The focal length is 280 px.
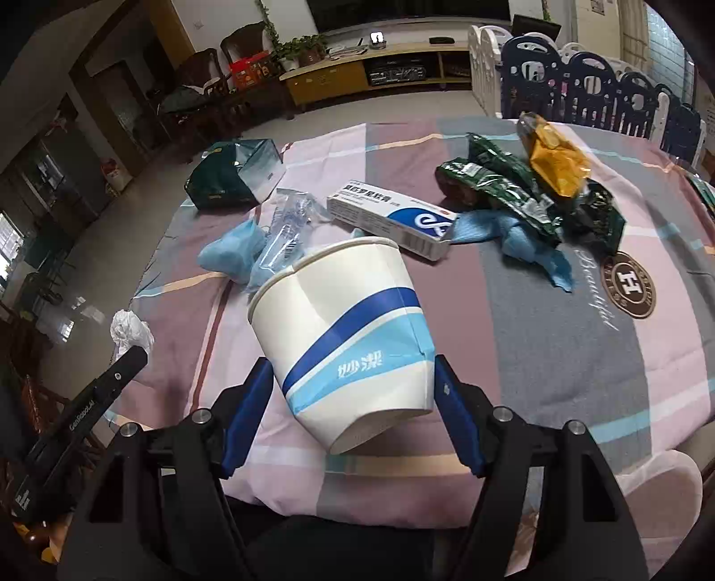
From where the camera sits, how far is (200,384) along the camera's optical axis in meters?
0.232

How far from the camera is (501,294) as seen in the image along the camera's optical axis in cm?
21.0

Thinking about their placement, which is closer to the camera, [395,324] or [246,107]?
[395,324]

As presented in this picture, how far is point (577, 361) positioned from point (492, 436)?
0.165 m

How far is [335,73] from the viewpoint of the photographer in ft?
5.272

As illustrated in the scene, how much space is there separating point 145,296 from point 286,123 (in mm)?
2116

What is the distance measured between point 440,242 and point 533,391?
14.5 centimetres

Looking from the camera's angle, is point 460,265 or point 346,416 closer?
point 346,416

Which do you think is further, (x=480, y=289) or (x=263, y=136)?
(x=263, y=136)

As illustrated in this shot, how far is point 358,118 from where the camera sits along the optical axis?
160.7cm

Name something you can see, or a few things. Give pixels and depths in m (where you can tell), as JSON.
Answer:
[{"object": "clear wrapper", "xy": [291, 223]}, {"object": "orange wrapper", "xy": [554, 165], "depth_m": 0.218}, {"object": "white paper cup", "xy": [340, 313], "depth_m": 0.114}]

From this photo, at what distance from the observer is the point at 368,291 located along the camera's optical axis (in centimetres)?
11.7

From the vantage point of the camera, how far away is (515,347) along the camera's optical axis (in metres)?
0.183

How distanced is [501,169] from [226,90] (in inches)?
102.34

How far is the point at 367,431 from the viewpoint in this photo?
104 millimetres

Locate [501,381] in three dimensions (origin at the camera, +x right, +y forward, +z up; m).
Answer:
(0.107, 0.172, -0.067)

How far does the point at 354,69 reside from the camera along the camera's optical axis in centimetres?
157.2

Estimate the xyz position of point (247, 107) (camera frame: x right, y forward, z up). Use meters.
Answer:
(-1.059, 2.140, 1.813)
